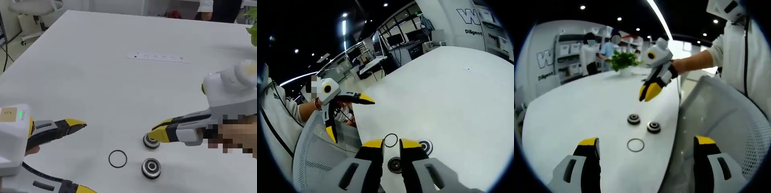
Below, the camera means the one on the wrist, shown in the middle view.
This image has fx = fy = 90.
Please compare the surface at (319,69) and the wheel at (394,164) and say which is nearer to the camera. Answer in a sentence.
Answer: From the camera's viewpoint, the closer of the surface at (319,69) and the wheel at (394,164) is the wheel at (394,164).
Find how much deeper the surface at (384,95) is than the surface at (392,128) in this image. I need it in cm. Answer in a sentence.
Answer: The difference in camera distance, the surface at (384,95) minus the surface at (392,128), is 16.4 cm.
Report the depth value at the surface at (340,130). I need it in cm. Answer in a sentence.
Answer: Looking through the camera, the surface at (340,130) is about 26.2 cm away.
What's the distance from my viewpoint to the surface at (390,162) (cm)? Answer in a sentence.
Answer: The image puts the surface at (390,162) at a depth of 15.6 cm.
